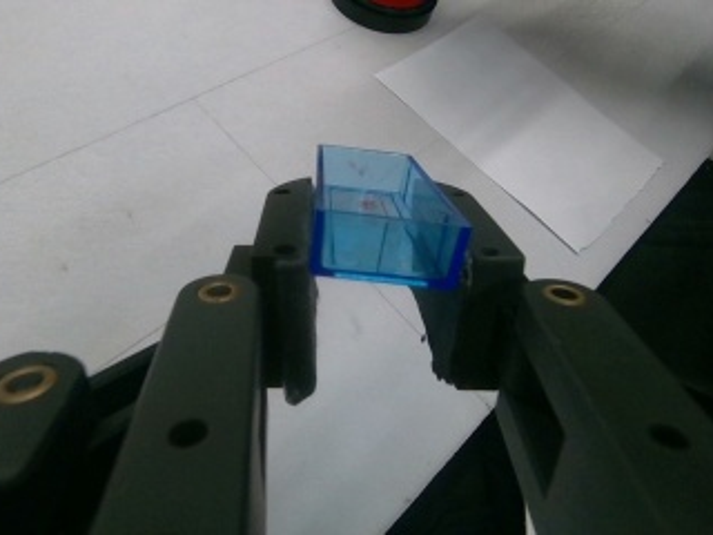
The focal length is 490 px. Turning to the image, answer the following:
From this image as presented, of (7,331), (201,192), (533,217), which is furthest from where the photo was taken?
(533,217)

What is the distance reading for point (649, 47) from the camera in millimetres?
355

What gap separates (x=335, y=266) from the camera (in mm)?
90

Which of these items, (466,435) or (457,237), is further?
(466,435)

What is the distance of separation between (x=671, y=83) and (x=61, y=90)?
14.84 inches

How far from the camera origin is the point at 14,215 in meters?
0.186

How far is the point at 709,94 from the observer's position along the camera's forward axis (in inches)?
13.56

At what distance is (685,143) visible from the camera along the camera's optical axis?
31.0 cm

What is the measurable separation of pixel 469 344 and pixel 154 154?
18.0 cm

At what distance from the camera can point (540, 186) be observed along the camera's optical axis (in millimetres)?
262

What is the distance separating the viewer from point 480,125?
274 mm

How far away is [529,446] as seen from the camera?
3.05 inches

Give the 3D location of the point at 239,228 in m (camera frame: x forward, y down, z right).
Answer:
(0.207, -0.017, -0.051)

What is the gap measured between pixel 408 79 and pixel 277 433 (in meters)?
0.208

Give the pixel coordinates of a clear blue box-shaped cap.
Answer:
[384,219]

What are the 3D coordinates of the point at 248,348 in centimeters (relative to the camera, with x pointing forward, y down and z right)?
(6.6, 1.1, -1.5)

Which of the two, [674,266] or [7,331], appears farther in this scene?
[674,266]

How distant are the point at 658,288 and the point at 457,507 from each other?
159 mm
